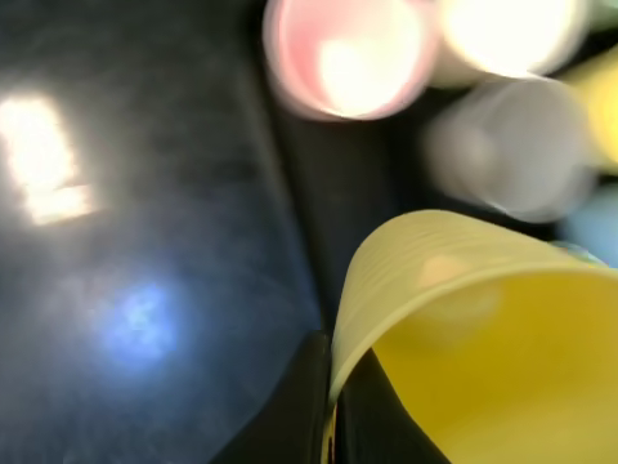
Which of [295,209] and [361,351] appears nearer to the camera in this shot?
[361,351]

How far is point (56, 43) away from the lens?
249 mm

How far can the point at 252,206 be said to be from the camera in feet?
0.925

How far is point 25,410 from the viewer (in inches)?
10.38

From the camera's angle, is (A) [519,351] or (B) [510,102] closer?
(A) [519,351]

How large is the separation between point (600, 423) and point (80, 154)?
11.05 inches

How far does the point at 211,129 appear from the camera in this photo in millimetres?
272

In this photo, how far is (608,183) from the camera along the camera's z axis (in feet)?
0.869

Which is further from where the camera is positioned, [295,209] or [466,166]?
[295,209]

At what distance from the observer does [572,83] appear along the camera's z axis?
9.63 inches

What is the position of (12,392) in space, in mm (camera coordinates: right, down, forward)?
(-187, 101, 261)

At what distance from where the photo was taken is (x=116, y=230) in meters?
0.266

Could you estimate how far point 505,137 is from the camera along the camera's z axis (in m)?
0.228

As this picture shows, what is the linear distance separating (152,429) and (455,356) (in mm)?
231

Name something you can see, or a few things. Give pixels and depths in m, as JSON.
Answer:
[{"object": "white cup", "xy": [507, 32], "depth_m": 0.214}, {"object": "pink cup", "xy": [353, 53], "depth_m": 0.196}, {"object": "yellow cup", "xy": [527, 348], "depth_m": 0.122}, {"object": "grey cup", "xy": [514, 143], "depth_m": 0.230}]

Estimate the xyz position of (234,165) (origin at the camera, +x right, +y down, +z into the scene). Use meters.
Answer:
(-0.049, -0.044, 0.277)

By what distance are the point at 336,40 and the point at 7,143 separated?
0.204 m

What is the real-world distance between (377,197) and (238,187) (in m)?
0.098
